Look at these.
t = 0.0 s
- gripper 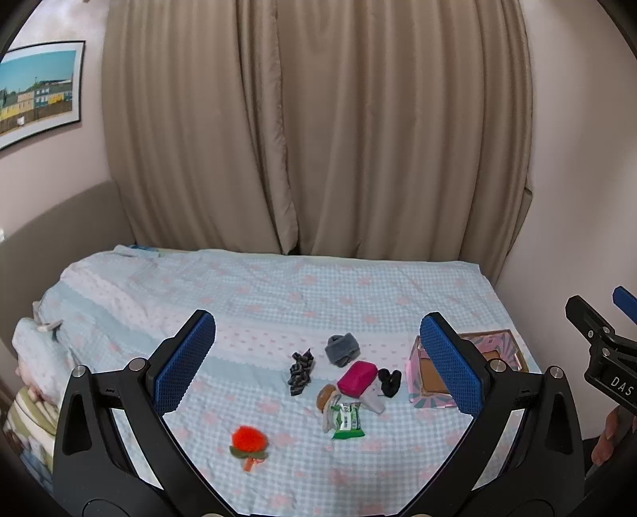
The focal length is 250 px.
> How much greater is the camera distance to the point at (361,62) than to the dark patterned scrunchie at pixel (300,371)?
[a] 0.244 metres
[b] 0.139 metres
[b] 0.139 metres
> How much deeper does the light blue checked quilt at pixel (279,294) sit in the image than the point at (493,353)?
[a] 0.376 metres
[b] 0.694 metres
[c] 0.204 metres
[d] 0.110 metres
[a] 0.376 metres
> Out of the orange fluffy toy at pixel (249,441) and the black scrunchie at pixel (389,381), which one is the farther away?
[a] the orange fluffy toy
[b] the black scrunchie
[b] the black scrunchie
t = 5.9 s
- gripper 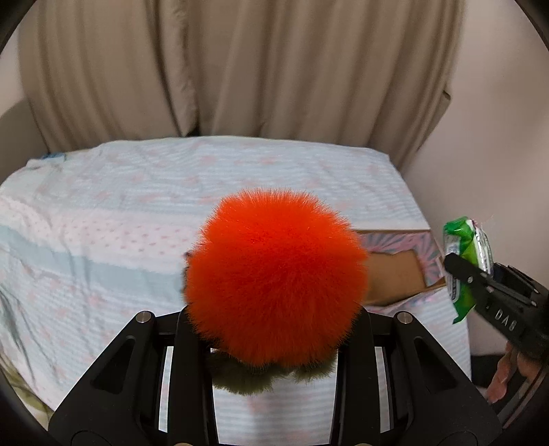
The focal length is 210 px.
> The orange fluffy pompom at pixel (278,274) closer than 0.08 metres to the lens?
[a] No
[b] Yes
[b] Yes
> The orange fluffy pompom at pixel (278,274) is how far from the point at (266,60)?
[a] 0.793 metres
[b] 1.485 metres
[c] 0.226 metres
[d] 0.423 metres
[a] 0.793 metres
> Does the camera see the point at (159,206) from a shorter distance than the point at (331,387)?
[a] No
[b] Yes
[a] No
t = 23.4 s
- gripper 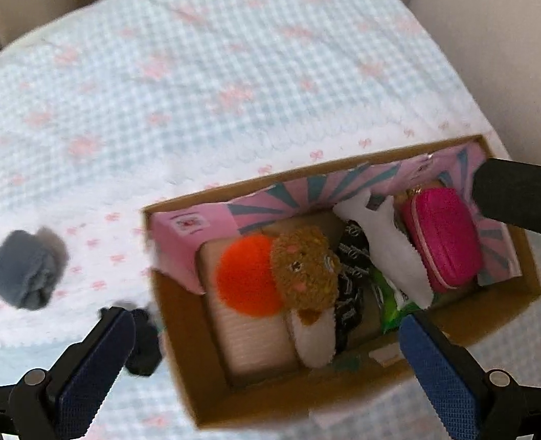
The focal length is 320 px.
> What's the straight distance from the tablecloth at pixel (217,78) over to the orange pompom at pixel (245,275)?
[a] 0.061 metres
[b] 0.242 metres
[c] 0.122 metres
[b] 0.242 metres
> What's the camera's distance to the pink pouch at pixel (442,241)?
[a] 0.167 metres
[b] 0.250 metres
[b] 0.250 metres
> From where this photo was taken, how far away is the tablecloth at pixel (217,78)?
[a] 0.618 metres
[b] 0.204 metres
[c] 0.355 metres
[c] 0.355 metres
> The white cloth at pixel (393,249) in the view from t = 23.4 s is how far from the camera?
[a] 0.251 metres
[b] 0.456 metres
[a] 0.251 metres
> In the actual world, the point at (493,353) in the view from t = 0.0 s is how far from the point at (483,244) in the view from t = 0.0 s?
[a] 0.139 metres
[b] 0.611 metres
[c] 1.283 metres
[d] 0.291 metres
[b] 0.611 metres
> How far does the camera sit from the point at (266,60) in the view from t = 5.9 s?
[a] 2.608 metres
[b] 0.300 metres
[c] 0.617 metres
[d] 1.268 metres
[c] 0.617 metres
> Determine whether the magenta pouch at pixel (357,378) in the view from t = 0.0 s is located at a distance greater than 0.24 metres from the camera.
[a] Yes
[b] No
[a] Yes
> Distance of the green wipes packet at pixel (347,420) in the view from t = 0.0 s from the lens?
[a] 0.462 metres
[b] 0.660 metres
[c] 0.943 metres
[a] 0.462 metres
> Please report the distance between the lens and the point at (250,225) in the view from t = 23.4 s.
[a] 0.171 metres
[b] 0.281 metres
[b] 0.281 metres
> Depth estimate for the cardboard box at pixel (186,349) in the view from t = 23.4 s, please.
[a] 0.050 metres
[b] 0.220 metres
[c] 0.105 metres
[b] 0.220 metres
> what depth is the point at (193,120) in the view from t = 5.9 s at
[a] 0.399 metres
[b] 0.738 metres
[b] 0.738 metres
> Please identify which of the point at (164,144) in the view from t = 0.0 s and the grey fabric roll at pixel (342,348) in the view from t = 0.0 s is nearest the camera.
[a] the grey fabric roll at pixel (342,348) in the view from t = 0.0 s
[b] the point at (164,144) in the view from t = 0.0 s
[a] the grey fabric roll at pixel (342,348) in the view from t = 0.0 s
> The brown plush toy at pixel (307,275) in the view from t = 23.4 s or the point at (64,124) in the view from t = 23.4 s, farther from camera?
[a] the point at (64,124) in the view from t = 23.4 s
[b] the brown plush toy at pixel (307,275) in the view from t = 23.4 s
[a] the point at (64,124) in the view from t = 23.4 s
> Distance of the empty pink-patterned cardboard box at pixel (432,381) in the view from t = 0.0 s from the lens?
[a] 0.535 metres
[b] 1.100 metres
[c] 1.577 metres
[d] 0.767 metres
[a] 0.535 metres
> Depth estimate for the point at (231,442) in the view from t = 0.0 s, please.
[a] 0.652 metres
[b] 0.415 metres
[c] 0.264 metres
[b] 0.415 metres
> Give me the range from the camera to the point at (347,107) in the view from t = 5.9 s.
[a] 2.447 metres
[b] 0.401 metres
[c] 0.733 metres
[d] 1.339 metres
[c] 0.733 metres
